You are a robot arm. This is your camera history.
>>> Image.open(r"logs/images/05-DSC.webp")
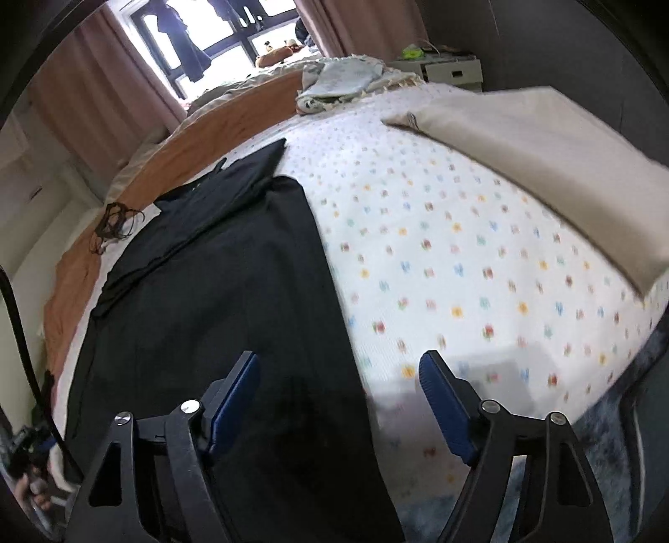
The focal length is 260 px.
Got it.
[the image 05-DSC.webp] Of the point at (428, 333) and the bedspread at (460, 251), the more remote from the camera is the bedspread at (460, 251).
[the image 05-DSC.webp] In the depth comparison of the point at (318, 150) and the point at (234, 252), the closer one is the point at (234, 252).
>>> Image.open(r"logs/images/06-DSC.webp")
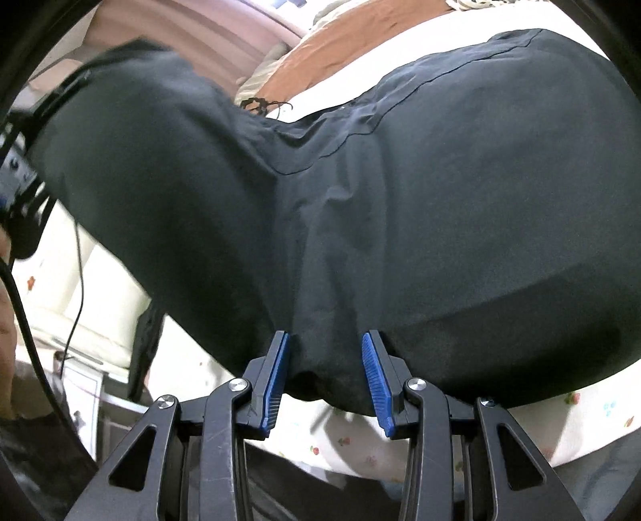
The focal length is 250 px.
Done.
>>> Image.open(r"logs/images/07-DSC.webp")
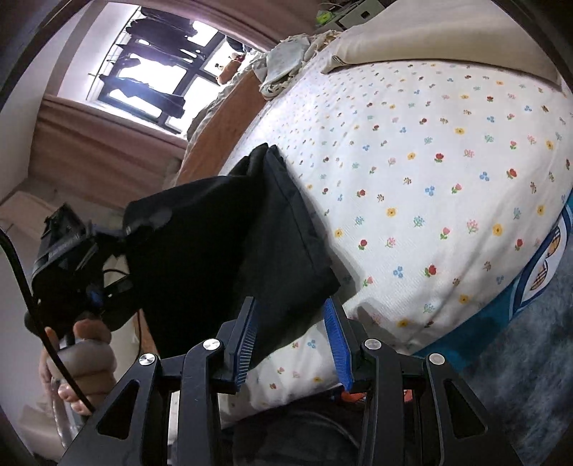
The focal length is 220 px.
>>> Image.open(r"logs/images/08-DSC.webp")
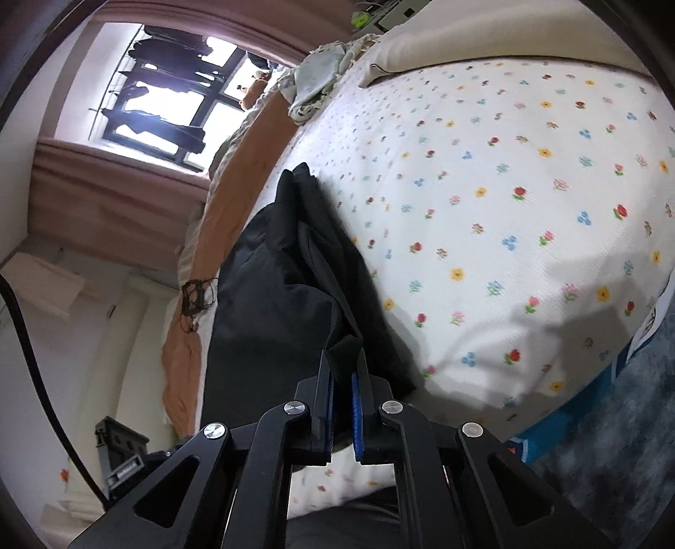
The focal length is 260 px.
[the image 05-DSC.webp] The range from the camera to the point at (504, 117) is 20.0 cm.
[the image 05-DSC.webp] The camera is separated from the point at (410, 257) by 17.4 cm.
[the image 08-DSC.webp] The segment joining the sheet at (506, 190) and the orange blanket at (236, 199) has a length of 90.1 cm.
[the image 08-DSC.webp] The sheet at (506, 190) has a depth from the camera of 9.5 cm.
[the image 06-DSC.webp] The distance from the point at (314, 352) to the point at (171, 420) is 8.0 cm.
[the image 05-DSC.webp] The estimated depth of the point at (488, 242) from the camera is 15.9 cm.
